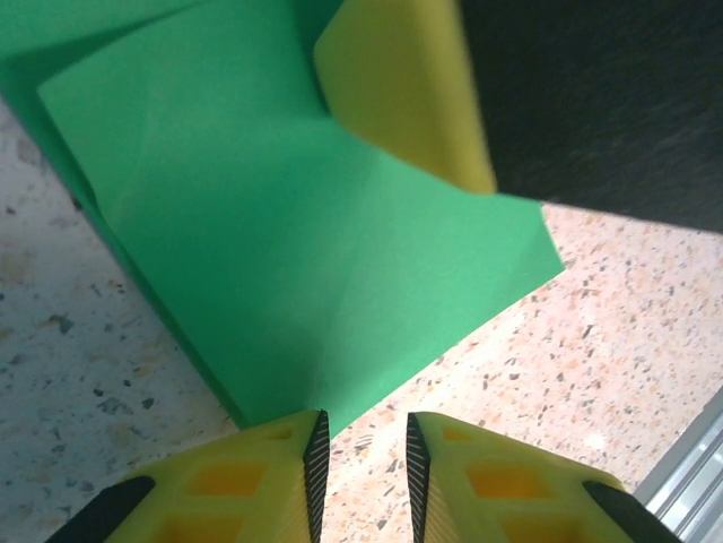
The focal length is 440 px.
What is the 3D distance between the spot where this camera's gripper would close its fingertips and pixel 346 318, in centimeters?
2.5

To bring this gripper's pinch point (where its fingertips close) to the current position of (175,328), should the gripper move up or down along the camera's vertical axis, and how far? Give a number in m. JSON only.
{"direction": "up", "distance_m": 0.023}

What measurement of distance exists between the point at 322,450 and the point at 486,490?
31 mm

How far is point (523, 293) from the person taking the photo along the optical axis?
0.414ft

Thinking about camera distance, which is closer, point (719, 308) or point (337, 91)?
point (337, 91)

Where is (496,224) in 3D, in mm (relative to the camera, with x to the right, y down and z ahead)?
(35, -12, 115)

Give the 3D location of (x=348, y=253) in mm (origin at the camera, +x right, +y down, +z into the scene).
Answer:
(-3, -4, 96)

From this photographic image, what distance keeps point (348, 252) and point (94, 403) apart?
2.21 inches

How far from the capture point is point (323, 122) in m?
0.086

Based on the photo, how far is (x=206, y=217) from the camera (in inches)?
3.15

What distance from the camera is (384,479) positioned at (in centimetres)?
11.7

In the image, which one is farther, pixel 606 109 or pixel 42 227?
pixel 42 227

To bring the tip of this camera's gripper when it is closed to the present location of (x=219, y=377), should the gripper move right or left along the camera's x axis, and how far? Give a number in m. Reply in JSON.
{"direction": "left", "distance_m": 0.030}

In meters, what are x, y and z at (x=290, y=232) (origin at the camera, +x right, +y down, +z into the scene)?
(-0.014, -0.008, 0.089)

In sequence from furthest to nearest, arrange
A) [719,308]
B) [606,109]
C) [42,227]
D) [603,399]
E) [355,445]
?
[719,308], [603,399], [355,445], [42,227], [606,109]

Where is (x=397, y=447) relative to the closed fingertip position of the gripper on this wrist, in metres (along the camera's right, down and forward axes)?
(0.008, 0.013, 0.024)

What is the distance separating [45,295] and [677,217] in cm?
9.2

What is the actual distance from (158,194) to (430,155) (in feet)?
0.153

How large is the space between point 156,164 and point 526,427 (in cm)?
13.1

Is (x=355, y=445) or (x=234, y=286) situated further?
(x=355, y=445)

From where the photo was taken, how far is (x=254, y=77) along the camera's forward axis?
78 millimetres

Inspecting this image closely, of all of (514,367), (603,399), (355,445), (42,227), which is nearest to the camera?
(42,227)

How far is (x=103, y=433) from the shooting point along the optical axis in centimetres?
8.1

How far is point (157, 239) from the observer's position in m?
0.077

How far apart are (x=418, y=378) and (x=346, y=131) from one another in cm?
6.4

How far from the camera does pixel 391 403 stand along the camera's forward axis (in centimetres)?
11.2

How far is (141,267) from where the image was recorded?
0.077 metres
